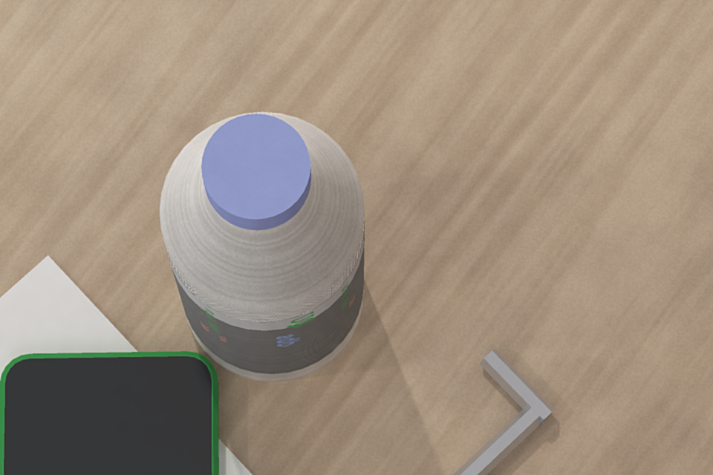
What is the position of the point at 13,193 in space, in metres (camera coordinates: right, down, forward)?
(-0.115, -0.015, 0.920)

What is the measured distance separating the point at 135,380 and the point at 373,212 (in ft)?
0.32

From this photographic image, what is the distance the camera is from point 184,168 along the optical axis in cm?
79.1

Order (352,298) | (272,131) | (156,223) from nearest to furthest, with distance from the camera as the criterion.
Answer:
(272,131) → (352,298) → (156,223)

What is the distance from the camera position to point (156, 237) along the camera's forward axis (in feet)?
3.01

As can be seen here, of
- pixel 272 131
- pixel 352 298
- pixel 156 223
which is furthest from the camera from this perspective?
pixel 156 223

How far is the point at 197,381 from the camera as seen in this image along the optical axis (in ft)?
2.94

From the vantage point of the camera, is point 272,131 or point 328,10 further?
point 328,10

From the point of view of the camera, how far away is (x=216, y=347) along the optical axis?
0.88 metres

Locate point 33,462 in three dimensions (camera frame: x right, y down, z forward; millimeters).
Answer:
(-105, 73, 889)

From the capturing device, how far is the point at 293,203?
0.75 metres

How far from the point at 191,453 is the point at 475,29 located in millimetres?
176

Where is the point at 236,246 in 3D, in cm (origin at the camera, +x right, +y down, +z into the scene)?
(-3.4, 0.2, 77.2)

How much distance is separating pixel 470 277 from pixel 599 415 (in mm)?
63

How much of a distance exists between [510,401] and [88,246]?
0.15 meters

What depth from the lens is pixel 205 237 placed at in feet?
2.55

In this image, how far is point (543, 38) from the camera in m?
0.93

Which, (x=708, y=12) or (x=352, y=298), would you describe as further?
(x=708, y=12)

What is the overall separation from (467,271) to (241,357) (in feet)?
0.29

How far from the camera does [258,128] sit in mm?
753

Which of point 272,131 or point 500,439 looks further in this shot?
point 500,439

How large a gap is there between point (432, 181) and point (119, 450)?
0.14 metres

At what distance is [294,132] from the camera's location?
752 millimetres
